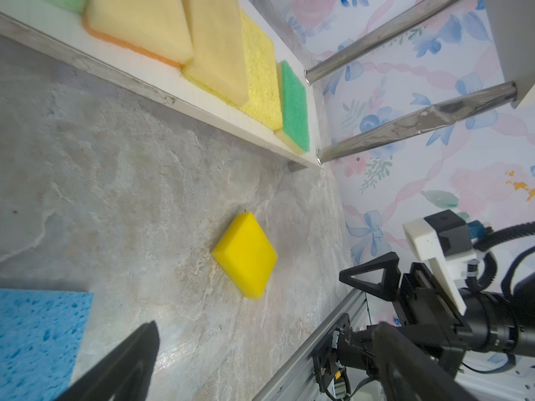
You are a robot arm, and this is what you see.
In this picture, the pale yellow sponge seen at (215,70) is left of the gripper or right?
Should be left.

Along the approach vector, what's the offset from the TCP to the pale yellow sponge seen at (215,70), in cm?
Looks like 18 centimeters.

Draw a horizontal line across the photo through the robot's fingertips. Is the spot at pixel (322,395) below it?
Yes.

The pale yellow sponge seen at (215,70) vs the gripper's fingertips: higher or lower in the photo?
The pale yellow sponge seen at (215,70) is higher in the photo.

